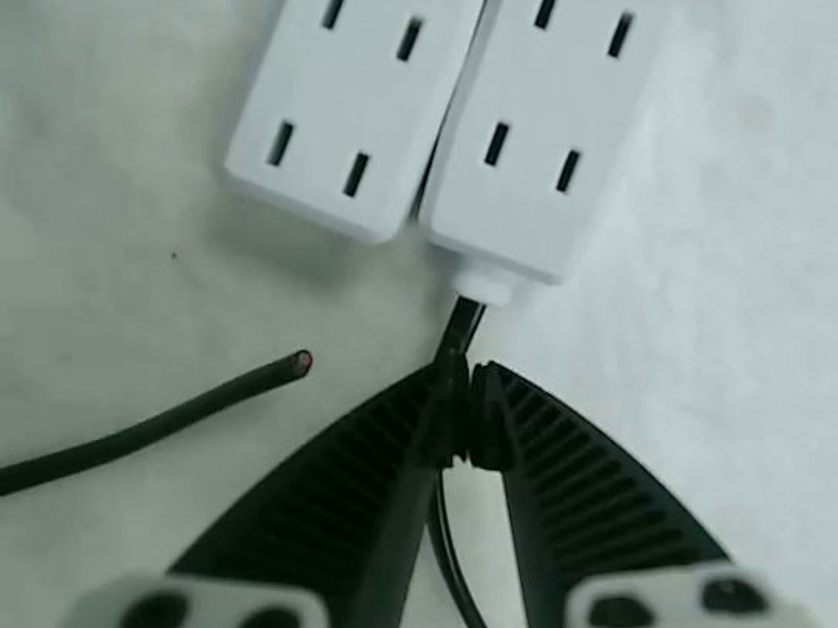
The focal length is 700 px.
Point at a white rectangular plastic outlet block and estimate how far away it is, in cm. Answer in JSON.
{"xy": [334, 138], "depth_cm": 10.8}
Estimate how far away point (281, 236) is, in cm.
13.0
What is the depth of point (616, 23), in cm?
10.8
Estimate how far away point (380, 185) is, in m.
0.109
